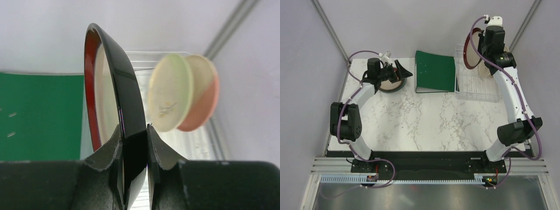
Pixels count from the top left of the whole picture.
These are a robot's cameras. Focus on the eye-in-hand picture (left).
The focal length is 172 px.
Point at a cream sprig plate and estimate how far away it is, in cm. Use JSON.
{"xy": [168, 91], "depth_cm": 46.5}
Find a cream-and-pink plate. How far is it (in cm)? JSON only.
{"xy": [205, 96], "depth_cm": 40.5}
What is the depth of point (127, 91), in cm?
12.0
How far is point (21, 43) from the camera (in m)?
0.413
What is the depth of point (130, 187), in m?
0.108
